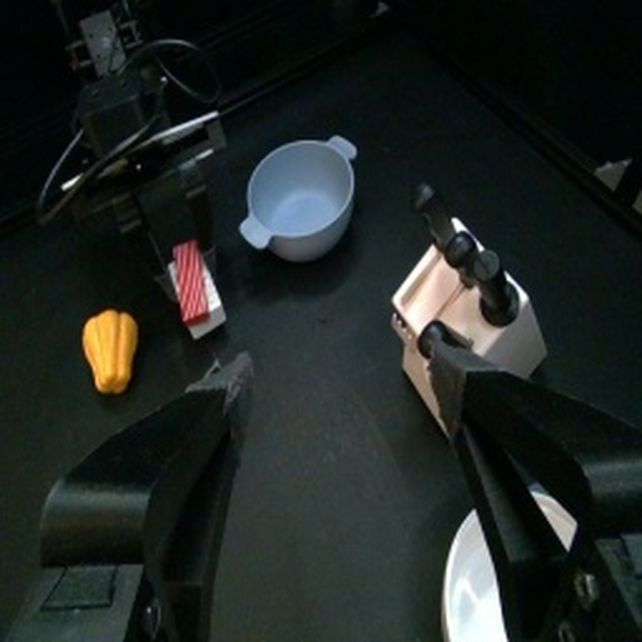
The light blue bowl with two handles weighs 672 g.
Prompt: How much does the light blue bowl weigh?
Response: The light blue bowl weighs 672 g.

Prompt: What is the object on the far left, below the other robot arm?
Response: It is a yellow-orange, ridged object that looks like a toy squash or pepper.

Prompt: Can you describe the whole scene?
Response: Two black gripper fingers reach in from the bottom over a dark surface. Ahead of them are a light blue bowl with two handles, a light-coloured block holding black-handled knives, a yellow-orange vegetable-like object and a white dish partly hidden by a finger. At the upper left, another robot arm with cables is above a small red and white striped item.

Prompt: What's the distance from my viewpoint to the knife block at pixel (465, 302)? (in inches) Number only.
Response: 12.5

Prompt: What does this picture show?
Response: A robot gripper's view of a dark surface holding a pale blue pot-like bowl, a knife block, a yellow-orange vegetable-like object, a red and white item and a white dish, with another robot arm at the upper left.

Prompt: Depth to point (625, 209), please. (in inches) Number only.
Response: 17.1

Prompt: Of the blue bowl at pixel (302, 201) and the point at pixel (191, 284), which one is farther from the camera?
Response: blue bowl

